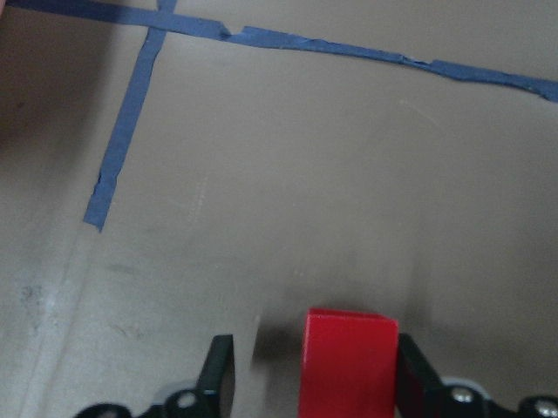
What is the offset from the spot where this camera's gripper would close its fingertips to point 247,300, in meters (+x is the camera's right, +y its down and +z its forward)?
(-0.027, -0.020, 0.011)

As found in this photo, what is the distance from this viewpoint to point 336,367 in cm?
13.4

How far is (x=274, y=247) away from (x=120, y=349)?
7.8cm

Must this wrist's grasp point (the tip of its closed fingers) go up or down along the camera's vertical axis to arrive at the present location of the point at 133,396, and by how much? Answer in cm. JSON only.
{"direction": "down", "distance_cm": 1.9}

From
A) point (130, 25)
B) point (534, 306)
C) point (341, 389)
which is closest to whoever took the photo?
point (341, 389)

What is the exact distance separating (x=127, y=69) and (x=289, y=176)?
9.7 cm

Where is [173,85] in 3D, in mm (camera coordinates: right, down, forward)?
(-53, -58, 192)

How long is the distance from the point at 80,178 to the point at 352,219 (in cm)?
12.6

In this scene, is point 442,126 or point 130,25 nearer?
point 442,126

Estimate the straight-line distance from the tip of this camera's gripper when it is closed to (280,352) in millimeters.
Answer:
14

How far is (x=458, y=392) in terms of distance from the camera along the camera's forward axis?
4.27 inches

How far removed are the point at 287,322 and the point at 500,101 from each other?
136 millimetres

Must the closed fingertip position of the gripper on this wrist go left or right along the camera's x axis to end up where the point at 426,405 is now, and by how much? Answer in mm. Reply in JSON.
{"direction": "right", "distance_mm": 30}

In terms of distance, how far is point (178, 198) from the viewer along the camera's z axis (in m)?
0.181

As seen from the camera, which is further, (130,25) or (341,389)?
(130,25)

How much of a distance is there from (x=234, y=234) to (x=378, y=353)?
0.254 ft

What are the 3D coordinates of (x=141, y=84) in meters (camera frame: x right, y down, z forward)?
(-0.069, -0.058, 0.194)

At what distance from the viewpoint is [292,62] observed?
7.50 inches

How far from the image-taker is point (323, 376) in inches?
5.27

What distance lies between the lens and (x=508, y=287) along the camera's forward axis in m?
0.164

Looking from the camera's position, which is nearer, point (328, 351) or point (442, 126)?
point (328, 351)

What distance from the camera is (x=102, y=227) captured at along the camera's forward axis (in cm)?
18.1

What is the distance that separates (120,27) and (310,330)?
0.172 meters

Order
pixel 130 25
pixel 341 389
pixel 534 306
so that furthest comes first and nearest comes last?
pixel 130 25 → pixel 534 306 → pixel 341 389

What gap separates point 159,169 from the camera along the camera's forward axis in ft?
0.606

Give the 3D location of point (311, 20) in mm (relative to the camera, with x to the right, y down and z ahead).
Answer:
(13, -90, 194)

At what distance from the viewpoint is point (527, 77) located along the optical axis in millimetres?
181
